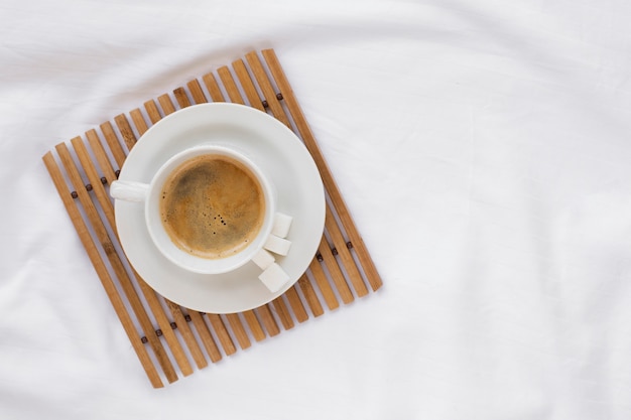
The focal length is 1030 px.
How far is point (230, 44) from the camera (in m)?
0.76
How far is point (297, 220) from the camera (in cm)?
72.8
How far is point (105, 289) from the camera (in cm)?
76.0
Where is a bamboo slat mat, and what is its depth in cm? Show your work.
Pixel: (158, 315)
Edges: (119, 116), (279, 330)
Apparent size = √((279 - 119)² + (330 - 116)²) = 267 px
True size ≈ 19.8 cm
Depth = focal length · true size / apparent size = 1030 · 19.8 / 267 = 76.4 cm
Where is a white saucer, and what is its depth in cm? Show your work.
Pixel: (268, 157)
Edges: (185, 306), (260, 111)
Apparent size = √((260 - 185)² + (306 - 111)²) = 209 px
True size ≈ 14.7 cm
Depth = focal length · true size / apparent size = 1030 · 14.7 / 209 = 72.4 cm
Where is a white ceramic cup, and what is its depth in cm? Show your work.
Pixel: (156, 223)
Edges: (110, 188), (269, 231)
Apparent size = √((269 - 110)² + (231 - 188)²) = 165 px
True size ≈ 11.2 cm
Depth = focal length · true size / apparent size = 1030 · 11.2 / 165 = 69.9 cm
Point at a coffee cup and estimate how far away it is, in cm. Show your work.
Pixel: (207, 208)
Edges: (112, 182), (275, 237)
Apparent size = √((275 - 112)² + (237 - 182)²) = 172 px
True size ≈ 12.0 cm
Depth = focal length · true size / apparent size = 1030 · 12.0 / 172 = 71.9 cm
